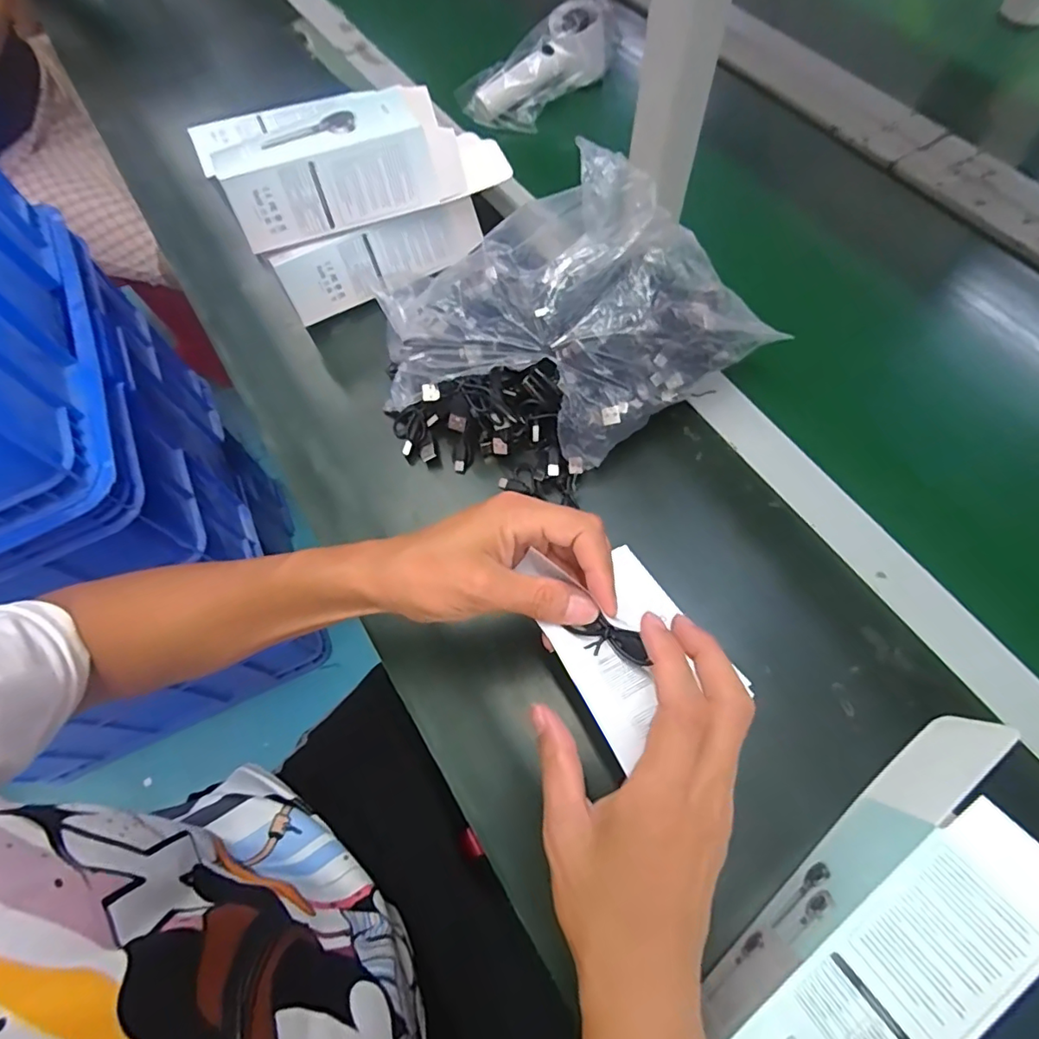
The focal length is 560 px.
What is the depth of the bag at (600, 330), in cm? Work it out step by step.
Edges: (403, 451), (690, 230)
Physical size: about 26.2 cm
Size in the image = sqrt((690 - 403)^2 + (451 - 230)^2) = 362 px
Depth = focal length * physical size / size in the image = 560 * 26.2 / 362 = 40.5 cm
